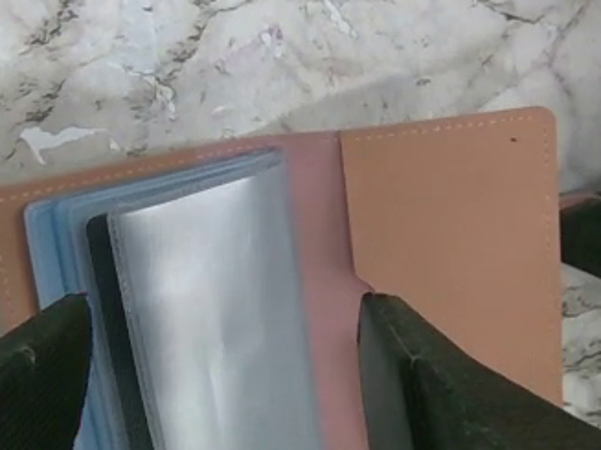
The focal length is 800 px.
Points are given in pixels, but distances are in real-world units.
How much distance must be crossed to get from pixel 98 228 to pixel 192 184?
2.9 cm

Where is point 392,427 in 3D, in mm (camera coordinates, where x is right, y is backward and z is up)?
(13, -117, -29)

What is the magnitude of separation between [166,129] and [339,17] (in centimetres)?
6.1

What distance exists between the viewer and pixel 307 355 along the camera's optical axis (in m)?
0.229

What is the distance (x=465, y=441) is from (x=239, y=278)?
12.9cm

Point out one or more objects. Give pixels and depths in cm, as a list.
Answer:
- dark credit card (113, 368): 18.9 cm
- card holder (451, 239): 22.4 cm

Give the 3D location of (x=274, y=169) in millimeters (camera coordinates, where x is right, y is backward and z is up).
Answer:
(-7, -214, 15)

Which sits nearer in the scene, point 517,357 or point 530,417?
point 530,417

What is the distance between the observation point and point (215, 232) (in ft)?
0.649

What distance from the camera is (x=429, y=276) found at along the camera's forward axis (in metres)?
0.226

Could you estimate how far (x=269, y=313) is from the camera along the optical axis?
0.217 meters

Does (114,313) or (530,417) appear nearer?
(530,417)

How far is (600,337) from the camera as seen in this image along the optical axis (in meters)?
0.302

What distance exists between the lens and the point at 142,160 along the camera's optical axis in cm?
20.9

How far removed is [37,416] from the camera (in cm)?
11.0

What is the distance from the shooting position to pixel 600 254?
0.842ft

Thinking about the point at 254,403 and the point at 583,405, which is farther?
the point at 583,405

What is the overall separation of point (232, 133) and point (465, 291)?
0.261 feet
